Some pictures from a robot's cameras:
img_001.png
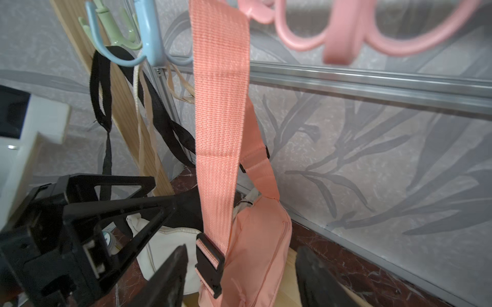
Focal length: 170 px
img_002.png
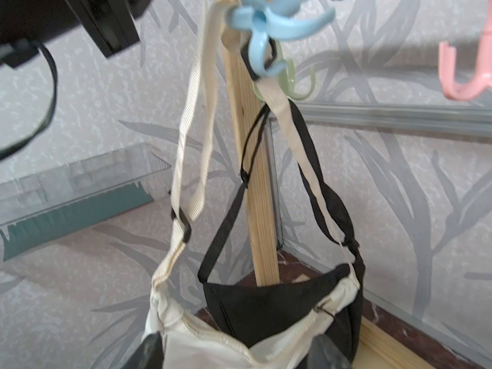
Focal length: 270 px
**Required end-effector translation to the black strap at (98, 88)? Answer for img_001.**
left 0.211m, up 0.056m, forward 0.205m

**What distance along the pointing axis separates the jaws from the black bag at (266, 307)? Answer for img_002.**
approx. 0.297m

